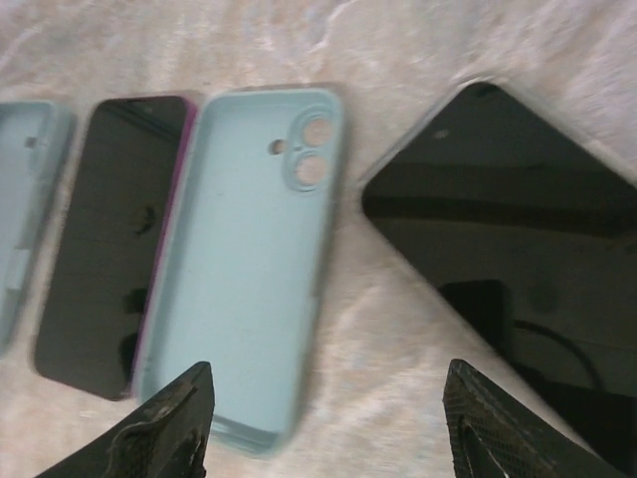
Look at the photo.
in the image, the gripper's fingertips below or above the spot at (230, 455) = Above.
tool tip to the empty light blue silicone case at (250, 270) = 9 centimeters.
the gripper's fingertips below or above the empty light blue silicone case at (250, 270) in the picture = Below.
